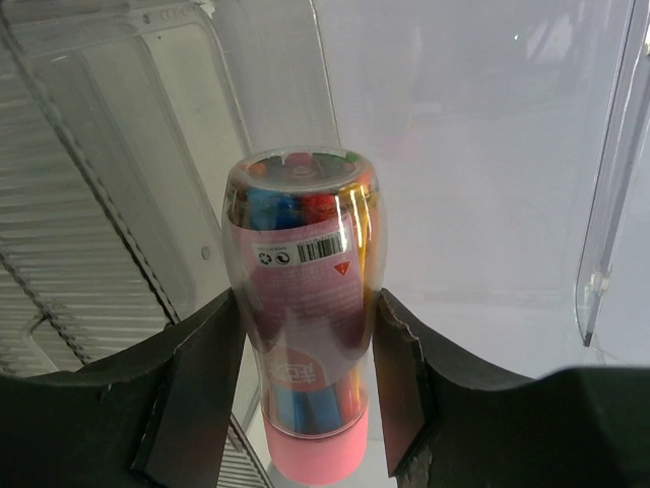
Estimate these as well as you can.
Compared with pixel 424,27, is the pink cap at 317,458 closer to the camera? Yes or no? Yes
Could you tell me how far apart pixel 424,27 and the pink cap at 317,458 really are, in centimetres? 21 centimeters
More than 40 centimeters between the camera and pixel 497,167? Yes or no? No
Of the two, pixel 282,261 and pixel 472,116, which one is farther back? Pixel 472,116
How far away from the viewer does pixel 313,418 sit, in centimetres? 13 centimeters
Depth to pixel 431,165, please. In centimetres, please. 25 centimeters
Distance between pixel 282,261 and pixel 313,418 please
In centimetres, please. 6 centimeters
